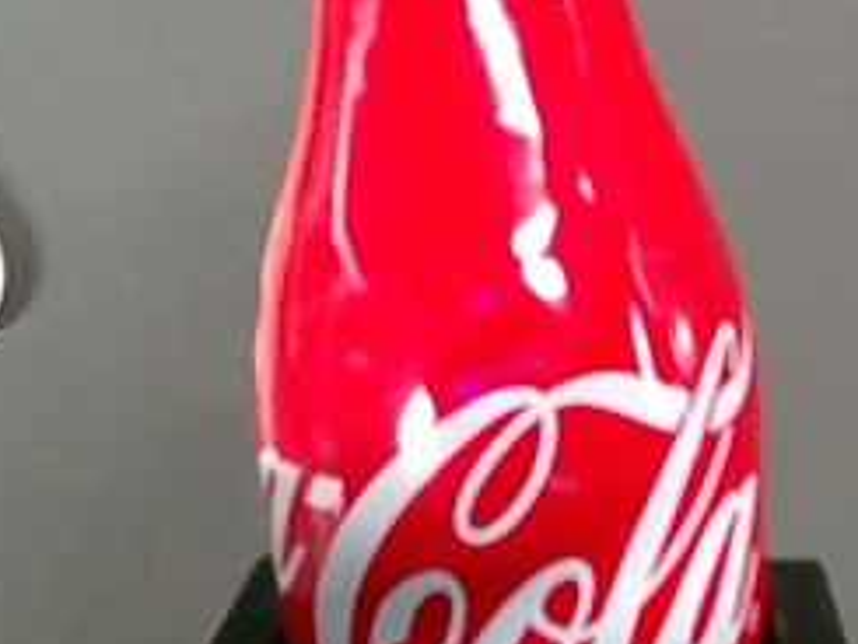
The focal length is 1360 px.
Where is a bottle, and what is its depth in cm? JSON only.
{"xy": [509, 407], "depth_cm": 10.3}
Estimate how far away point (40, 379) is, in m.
0.490
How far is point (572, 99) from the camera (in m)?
0.108
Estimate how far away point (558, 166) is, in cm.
10.6
